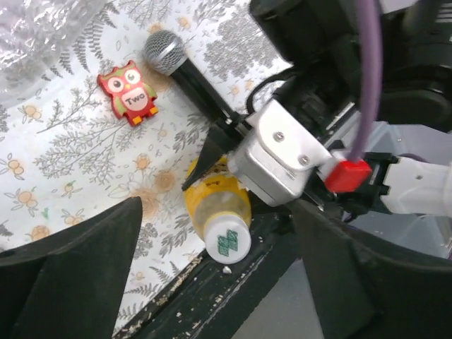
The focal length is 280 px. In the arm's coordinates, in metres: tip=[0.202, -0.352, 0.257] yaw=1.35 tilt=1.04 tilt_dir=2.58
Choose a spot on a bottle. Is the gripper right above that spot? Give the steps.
Bottle: pixel (217, 200)
Going straight down, the gripper lands at: (128, 197)
Offset right in the image ≈ 0.032 m
Offset up in the image ≈ 0.000 m
Image right, in the arm's axes = (cos(yaw), sin(yaw)) = (cos(1.35), sin(1.35)) = (0.219, 0.976)
Image up, in the arm's axes = (-sin(yaw), cos(yaw)) = (-0.976, 0.219)
Move = offset right · image right + offset up · image up = 0.032 · (0.219, 0.976) + 0.000 · (-0.976, 0.219) = (0.007, 0.031) m
Target = tip + move = (0.202, -0.352) + (0.007, 0.031) = (0.209, -0.321) m
Length of the move = √(0.007² + 0.031²) = 0.032 m
Lined up (within 0.02 m)? 0.032 ≥ 0.02, so no
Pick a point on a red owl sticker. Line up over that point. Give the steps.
Red owl sticker: pixel (132, 97)
Going straight down, the gripper lands at: (128, 197)
Offset right in the image ≈ -0.006 m
Offset up in the image ≈ 0.122 m
Image right, in the arm's axes = (cos(yaw), sin(yaw)) = (cos(1.35), sin(1.35)) = (0.219, 0.976)
Image up, in the arm's axes = (-sin(yaw), cos(yaw)) = (-0.976, 0.219)
Move = offset right · image right + offset up · image up = -0.006 · (0.219, 0.976) + 0.122 · (-0.976, 0.219) = (-0.120, 0.021) m
Target = tip + move = (0.202, -0.352) + (-0.120, 0.021) = (0.082, -0.331) m
Length of the move = √((-0.120)² + 0.021²) = 0.122 m
Lined up already (within 0.02 m)? 0.122 ≥ 0.02, so no
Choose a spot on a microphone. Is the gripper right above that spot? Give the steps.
Microphone: pixel (165, 54)
Going straight down, the gripper lands at: (128, 197)
Offset right in the image ≈ 0.024 m
Offset up in the image ≈ 0.168 m
Image right, in the arm's axes = (cos(yaw), sin(yaw)) = (cos(1.35), sin(1.35)) = (0.219, 0.976)
Image up, in the arm's axes = (-sin(yaw), cos(yaw)) = (-0.976, 0.219)
Move = offset right · image right + offset up · image up = 0.024 · (0.219, 0.976) + 0.168 · (-0.976, 0.219) = (-0.159, 0.060) m
Target = tip + move = (0.202, -0.352) + (-0.159, 0.060) = (0.043, -0.292) m
Length of the move = √((-0.159)² + 0.060²) = 0.170 m
Lined up (within 0.02 m)? 0.170 ≥ 0.02, so no
